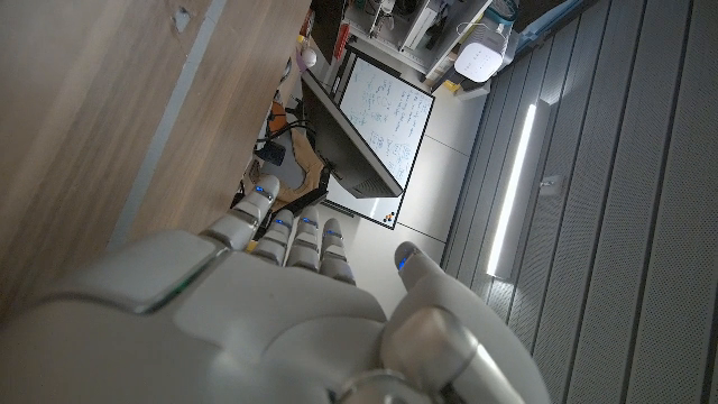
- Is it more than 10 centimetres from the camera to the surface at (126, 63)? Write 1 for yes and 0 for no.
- 1
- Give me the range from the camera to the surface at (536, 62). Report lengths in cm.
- Roughly 202.3 centimetres
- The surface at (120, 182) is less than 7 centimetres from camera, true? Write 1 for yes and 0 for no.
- 0
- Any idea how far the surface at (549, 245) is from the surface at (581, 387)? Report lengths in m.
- Roughly 0.669 metres
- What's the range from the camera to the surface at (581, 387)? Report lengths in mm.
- Roughly 1137 millimetres
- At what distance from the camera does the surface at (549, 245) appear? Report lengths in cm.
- Roughly 149.1 centimetres
